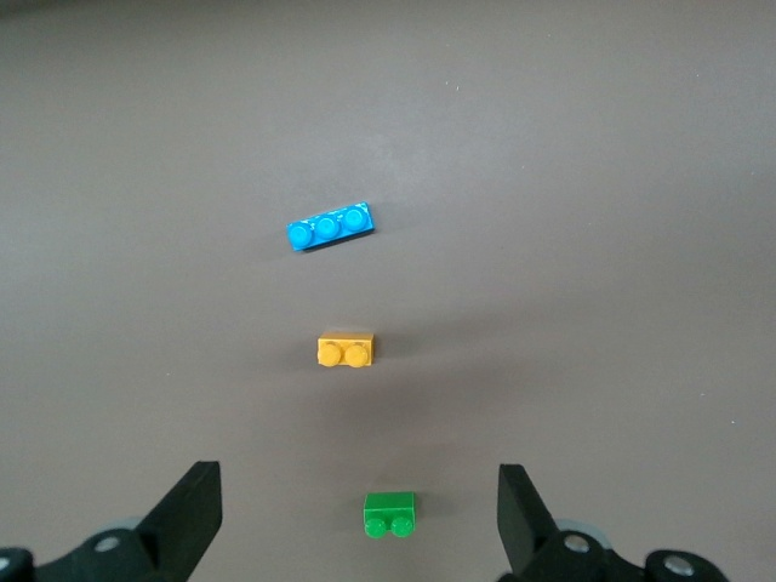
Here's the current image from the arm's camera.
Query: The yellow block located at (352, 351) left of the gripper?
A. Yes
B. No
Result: A.
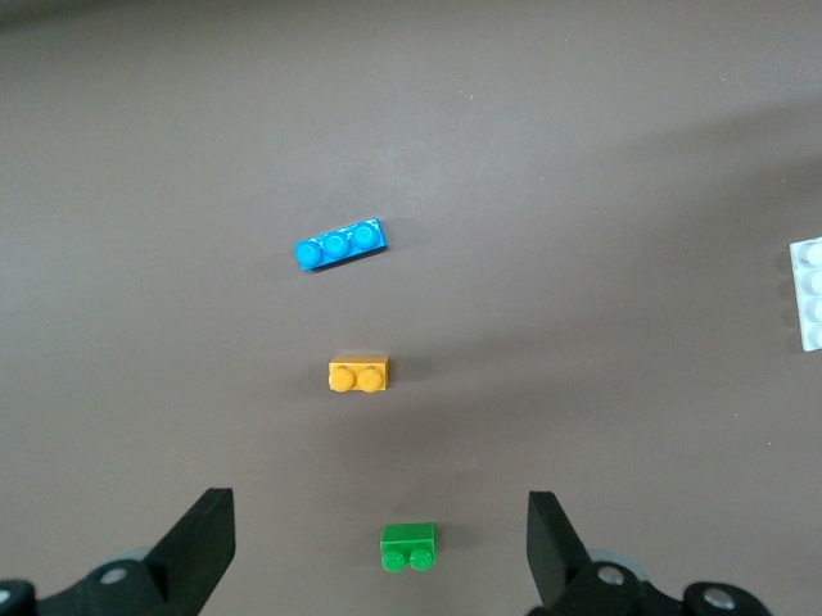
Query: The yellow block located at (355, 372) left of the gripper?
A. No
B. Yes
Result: B.
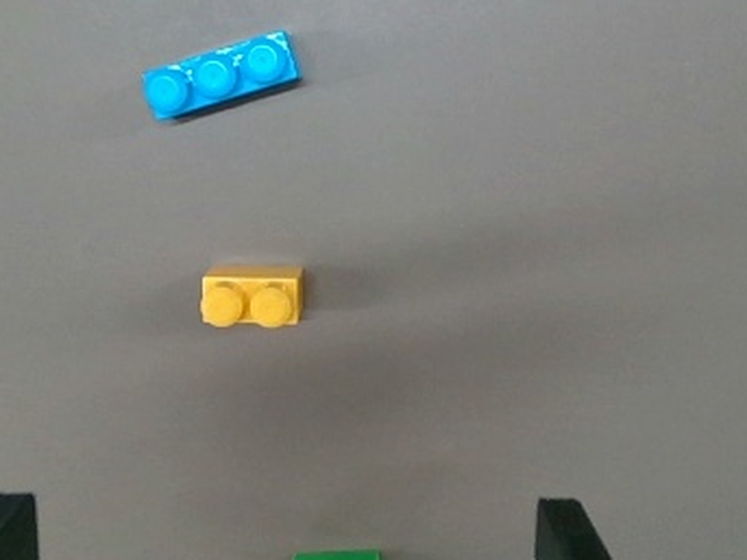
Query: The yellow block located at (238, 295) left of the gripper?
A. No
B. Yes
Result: B.
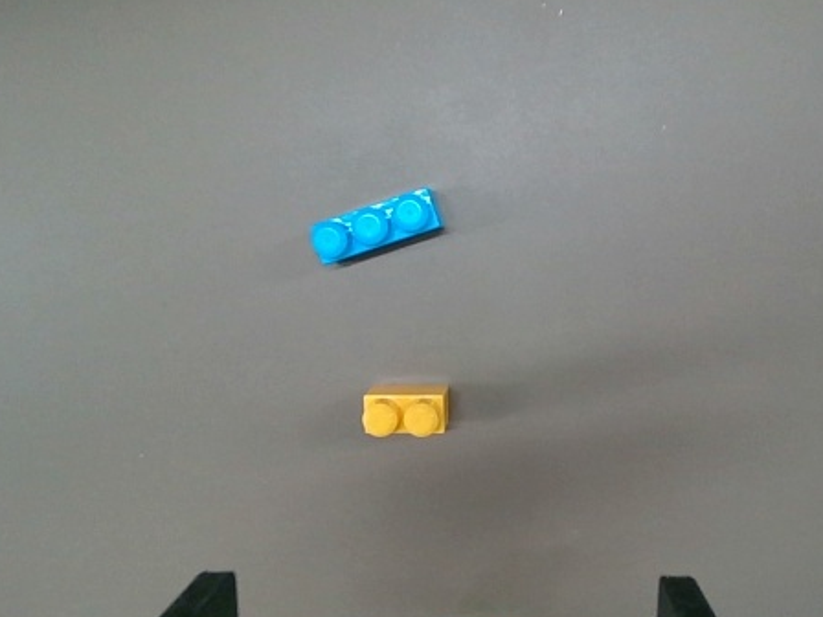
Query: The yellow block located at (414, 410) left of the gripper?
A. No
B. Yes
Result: B.
